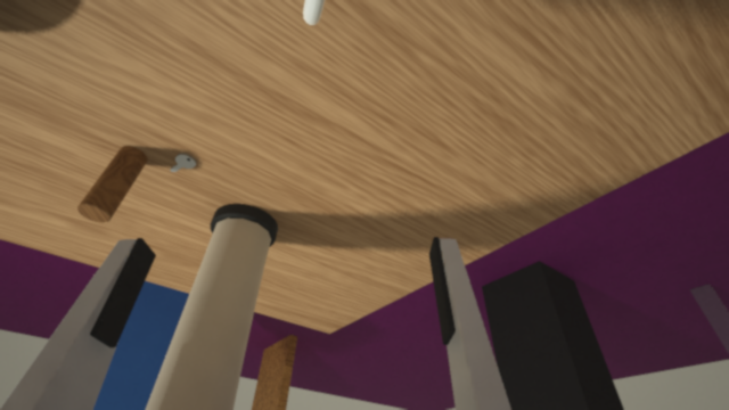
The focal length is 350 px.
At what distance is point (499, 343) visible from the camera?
1.95 metres

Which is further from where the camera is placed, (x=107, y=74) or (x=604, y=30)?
(x=107, y=74)

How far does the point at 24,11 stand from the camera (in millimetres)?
285

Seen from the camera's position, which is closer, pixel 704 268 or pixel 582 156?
pixel 582 156

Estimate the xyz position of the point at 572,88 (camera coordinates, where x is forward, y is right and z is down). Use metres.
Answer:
(0.320, 0.191, -0.107)

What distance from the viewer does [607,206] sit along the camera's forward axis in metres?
1.59

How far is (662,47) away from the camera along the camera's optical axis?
0.947 ft

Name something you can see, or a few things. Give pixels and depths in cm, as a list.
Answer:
- key (183, 162): 40.5 cm
- cylinder (113, 185): 35.9 cm

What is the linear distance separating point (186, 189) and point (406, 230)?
0.977 feet

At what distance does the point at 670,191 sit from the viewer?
1.50 metres

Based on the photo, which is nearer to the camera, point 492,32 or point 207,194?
point 492,32

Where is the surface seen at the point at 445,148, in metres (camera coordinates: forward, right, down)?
(0.380, 0.089, -0.061)

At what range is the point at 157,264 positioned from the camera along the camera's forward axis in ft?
1.97

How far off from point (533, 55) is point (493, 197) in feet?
0.60

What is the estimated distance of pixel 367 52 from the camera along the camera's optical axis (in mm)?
301

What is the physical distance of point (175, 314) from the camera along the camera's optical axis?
4.524 feet

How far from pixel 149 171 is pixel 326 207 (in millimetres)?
219

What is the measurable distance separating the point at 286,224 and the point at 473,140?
10.94 inches
